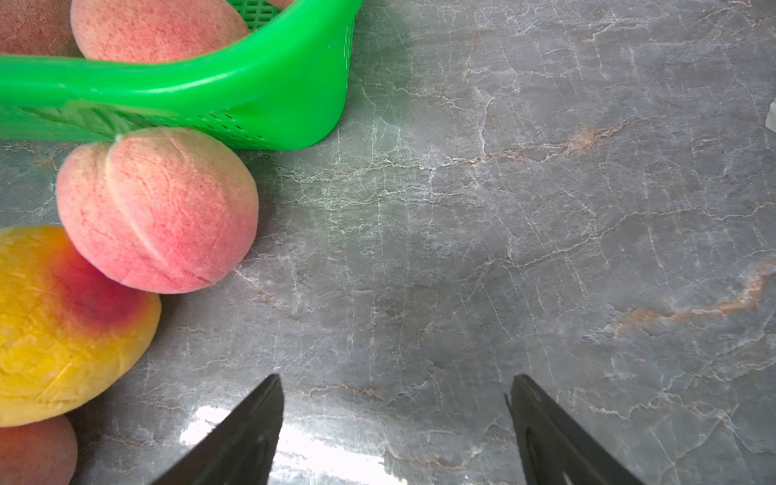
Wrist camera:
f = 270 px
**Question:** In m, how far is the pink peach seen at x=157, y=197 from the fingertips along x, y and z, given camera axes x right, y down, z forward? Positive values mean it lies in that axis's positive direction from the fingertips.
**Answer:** [-0.096, -0.065, 0.015]

